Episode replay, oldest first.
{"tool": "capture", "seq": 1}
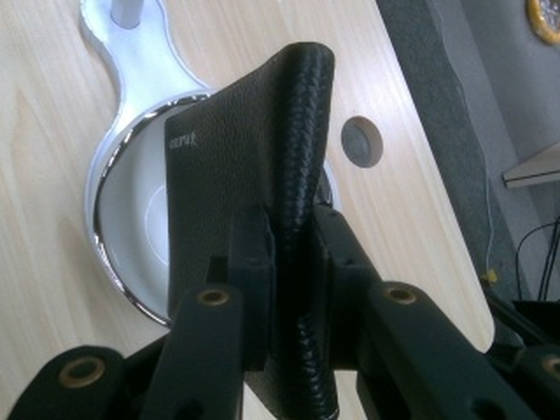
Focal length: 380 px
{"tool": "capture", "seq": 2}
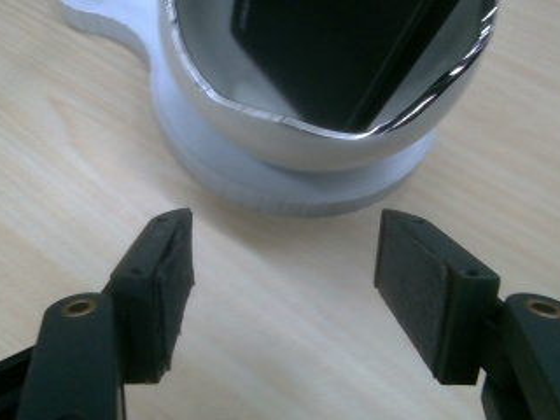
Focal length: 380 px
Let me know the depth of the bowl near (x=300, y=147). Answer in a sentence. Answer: The z-distance from the camera to the bowl near (x=300, y=147) is 14.2 cm.
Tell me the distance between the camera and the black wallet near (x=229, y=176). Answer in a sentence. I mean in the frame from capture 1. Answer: The camera is separated from the black wallet near (x=229, y=176) by 13.2 cm.
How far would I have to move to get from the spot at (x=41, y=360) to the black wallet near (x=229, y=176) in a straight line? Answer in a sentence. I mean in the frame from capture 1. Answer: A string stretched from the spot at (x=41, y=360) to the black wallet near (x=229, y=176) would measure 18.7 cm.
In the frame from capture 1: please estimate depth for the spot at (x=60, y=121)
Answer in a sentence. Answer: By my estimate, the spot at (x=60, y=121) is 24.0 cm from the camera.
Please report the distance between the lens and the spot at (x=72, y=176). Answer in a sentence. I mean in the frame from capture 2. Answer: The camera is separated from the spot at (x=72, y=176) by 19.0 cm.
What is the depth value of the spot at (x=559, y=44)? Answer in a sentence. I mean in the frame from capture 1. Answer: The camera is separated from the spot at (x=559, y=44) by 195.2 cm.
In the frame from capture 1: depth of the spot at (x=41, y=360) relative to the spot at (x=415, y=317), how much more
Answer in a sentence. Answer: Relative to the camera, the spot at (x=41, y=360) is deeper than the spot at (x=415, y=317) by 15.3 cm.
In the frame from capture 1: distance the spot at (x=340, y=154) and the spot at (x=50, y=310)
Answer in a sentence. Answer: The 3D distance between the spot at (x=340, y=154) and the spot at (x=50, y=310) comes to 26.0 cm.
